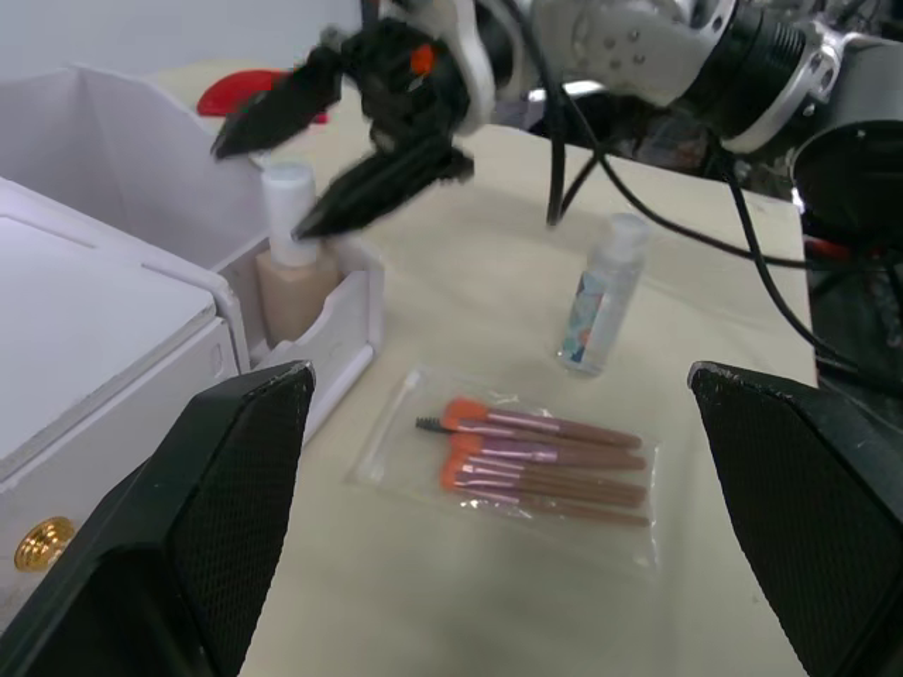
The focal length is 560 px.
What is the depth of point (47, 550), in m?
0.14
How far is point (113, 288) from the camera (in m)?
0.19
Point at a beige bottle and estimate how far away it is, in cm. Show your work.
Position in the image: (297, 274)
Edges: (256, 258), (321, 248)
Span in the image = sqrt((321 - 256)**2 + (258 - 248)**2) = 66 px
Real span ~ 3.2 cm
Distance from the camera = focal length * real span / span in the image = 560 * 3.2 / 66 = 27.2 cm
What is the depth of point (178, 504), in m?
0.06
